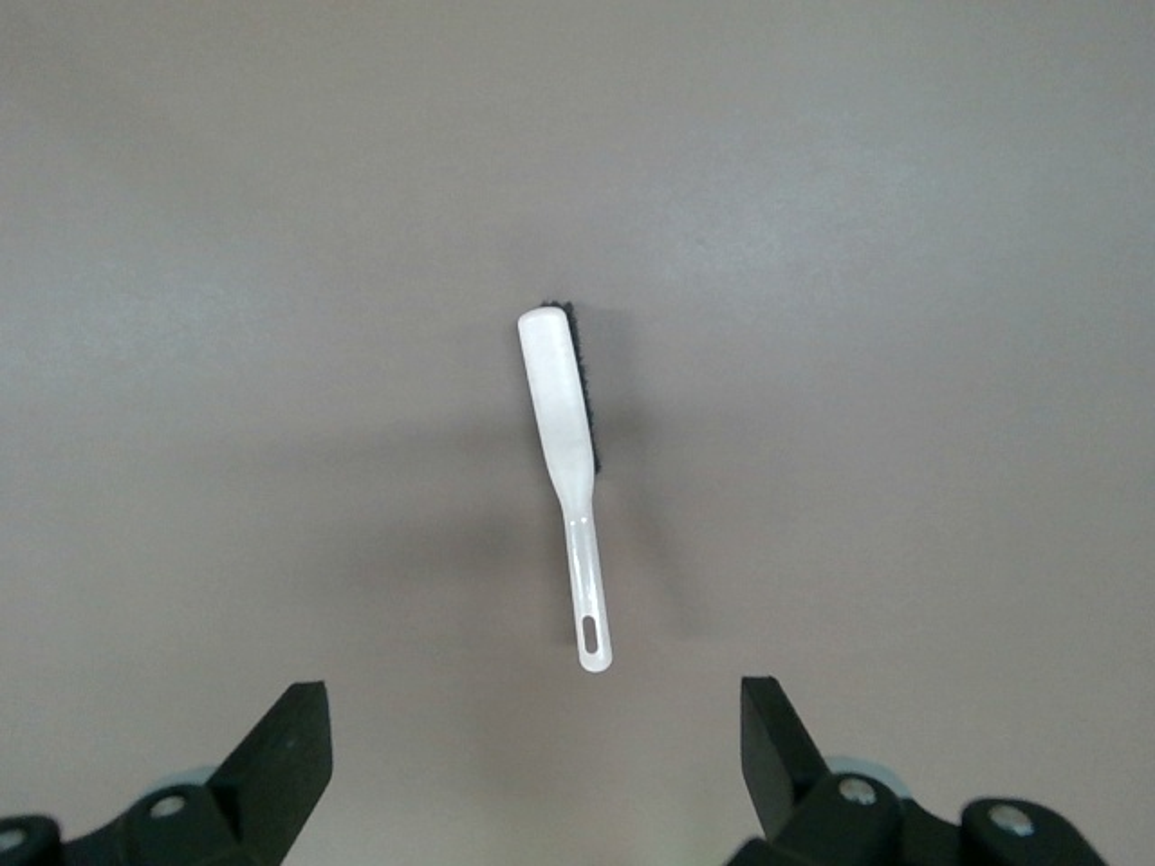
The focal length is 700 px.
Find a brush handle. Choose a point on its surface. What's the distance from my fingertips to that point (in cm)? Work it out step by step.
Where the fingertips would meet: pixel (535, 690), depth ≈ 16.4 cm
Brush handle: pixel (596, 654), depth ≈ 52.3 cm
Forward = object depth − fingertip depth = 52.3 − 16.4 = 35.9 cm
Right of the fingertips ≈ 2.2 cm
Down from the fingertips ≈ 10.4 cm
Total distance = √(forward² + right² + down²) = √(35.9² + 2.2² + 10.4²) = 37.4 cm
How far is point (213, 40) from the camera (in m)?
0.557
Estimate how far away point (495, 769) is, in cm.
64.2
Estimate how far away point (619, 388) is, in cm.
56.9
